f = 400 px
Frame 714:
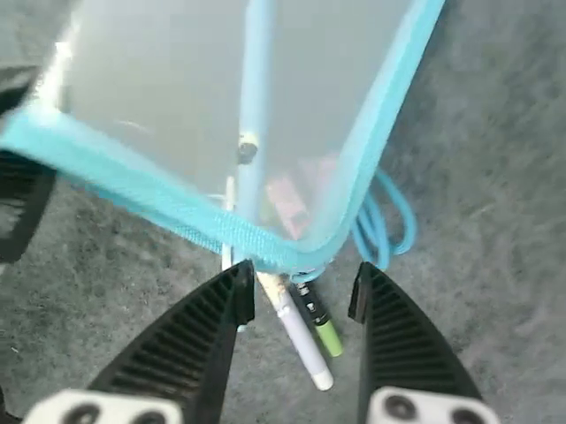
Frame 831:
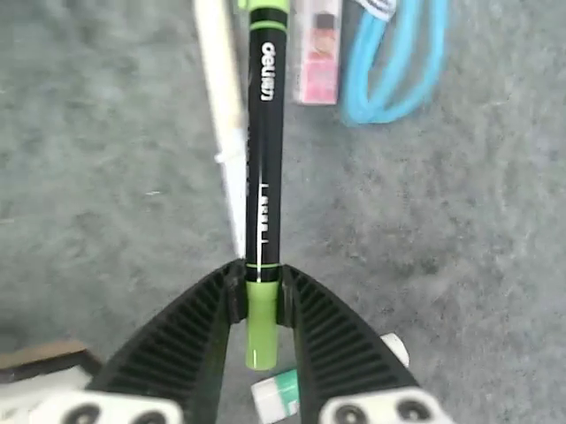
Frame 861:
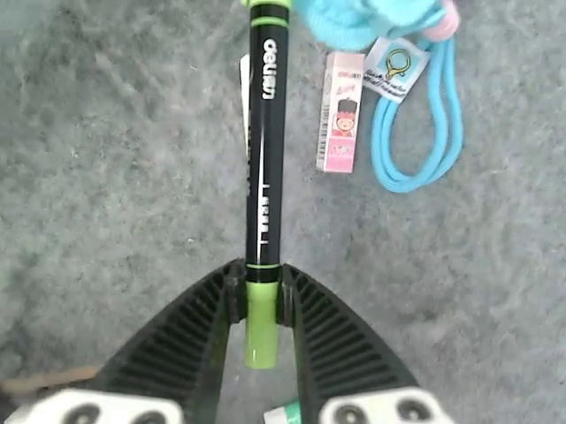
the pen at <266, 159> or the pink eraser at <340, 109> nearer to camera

the pen

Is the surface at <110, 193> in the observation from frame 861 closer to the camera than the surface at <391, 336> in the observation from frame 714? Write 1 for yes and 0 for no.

0

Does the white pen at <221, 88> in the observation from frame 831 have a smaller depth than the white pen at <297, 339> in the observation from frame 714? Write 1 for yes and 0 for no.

1

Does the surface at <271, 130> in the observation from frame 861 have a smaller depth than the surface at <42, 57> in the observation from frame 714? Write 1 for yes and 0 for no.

1

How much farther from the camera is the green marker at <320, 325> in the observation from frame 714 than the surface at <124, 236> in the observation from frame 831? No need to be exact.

66 millimetres

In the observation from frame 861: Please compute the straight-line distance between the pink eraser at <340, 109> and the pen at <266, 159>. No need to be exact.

~94 millimetres

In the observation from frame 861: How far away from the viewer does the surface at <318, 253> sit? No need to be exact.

~229 millimetres

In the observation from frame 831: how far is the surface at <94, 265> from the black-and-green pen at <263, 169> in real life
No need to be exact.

~112 millimetres

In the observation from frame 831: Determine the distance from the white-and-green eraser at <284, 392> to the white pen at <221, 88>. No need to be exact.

~149 millimetres

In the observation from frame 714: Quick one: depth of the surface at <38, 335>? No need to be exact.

~263 millimetres

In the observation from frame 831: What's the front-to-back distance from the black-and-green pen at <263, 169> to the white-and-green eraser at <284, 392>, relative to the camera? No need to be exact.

~74 millimetres

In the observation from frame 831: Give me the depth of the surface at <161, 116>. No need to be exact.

~181 millimetres

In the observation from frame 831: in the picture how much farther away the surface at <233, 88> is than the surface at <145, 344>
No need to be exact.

~93 millimetres

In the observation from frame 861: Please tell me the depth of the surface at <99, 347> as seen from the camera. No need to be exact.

~218 millimetres

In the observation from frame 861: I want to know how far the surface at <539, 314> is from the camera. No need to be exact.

~258 millimetres

